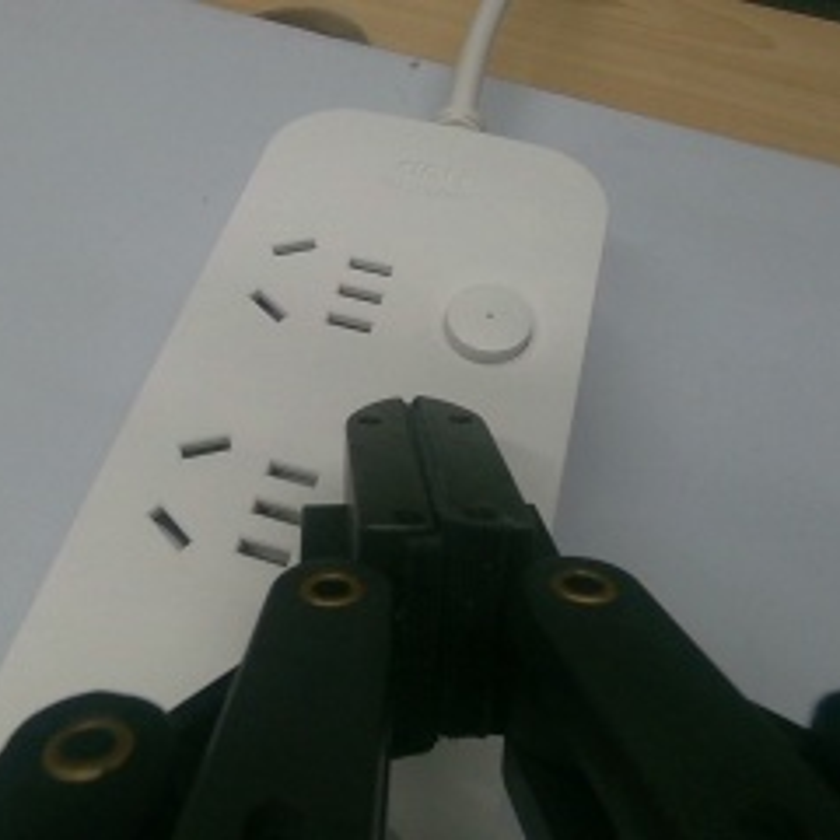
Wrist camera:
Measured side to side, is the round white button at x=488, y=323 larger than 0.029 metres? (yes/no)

no

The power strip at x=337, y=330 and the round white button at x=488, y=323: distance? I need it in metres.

about 0.024 metres

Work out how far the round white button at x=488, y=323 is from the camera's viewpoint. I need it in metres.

about 0.122 metres

